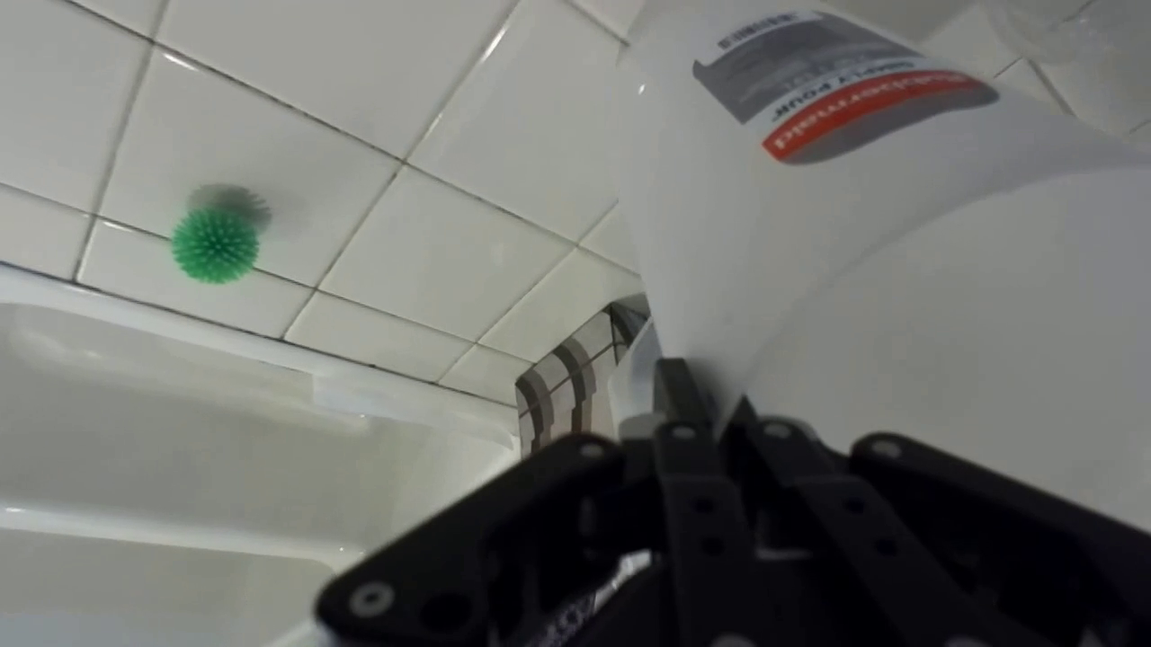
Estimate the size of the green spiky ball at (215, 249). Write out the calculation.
Real span ≈ 3.7 cm
Edge pixels: (215, 208), (215, 283)
Span in the image = 283 − 208 = 75 px
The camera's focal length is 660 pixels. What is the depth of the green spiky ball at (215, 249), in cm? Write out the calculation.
Distance = focal length × real span ÷ span in the image = 660 × 3.7 ÷ 75 = 32.6 cm
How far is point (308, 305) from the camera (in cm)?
39.5
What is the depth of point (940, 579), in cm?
8.1
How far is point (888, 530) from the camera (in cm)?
9.2
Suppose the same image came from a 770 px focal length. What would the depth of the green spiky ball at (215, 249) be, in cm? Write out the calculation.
Distance = focal length × real span ÷ span in the image = 770 × 3.7 ÷ 75 = 38.0 cm
